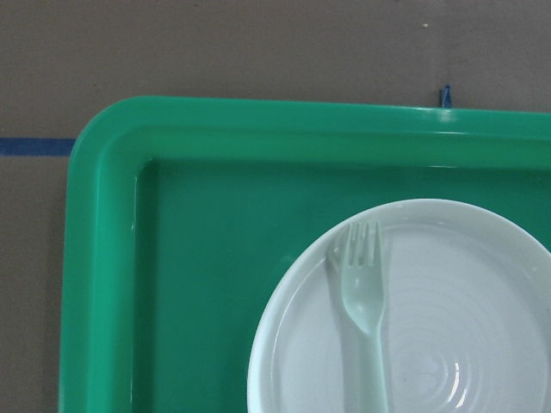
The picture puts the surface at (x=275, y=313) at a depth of 20.3 cm.
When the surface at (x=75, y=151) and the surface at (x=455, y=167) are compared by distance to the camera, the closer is the surface at (x=75, y=151).
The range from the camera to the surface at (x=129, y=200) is 20.5 cm.
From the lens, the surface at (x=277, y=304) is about 20.3 cm away.
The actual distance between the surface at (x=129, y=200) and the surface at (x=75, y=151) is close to 3.7 cm.
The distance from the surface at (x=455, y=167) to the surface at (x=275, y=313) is 13.3 cm.
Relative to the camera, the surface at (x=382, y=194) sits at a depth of 22.7 cm.
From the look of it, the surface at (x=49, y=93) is 21.4 cm from the camera.
